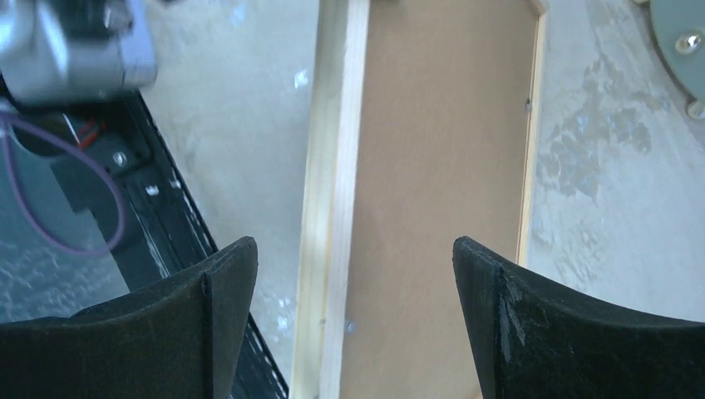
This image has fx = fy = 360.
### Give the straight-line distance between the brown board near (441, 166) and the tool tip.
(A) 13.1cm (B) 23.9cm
A

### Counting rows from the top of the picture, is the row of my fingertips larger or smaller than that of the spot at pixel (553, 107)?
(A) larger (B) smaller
A

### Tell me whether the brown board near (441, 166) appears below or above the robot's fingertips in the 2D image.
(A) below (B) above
B

